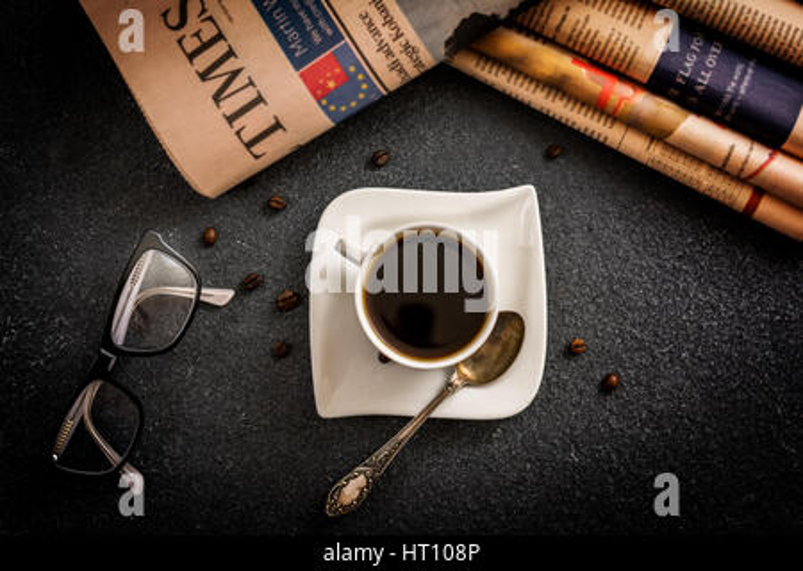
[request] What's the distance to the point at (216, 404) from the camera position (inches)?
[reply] 14.5 in.
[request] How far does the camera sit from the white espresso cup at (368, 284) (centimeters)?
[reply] 32.3 cm.
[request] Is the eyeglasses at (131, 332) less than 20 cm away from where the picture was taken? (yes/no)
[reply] No.
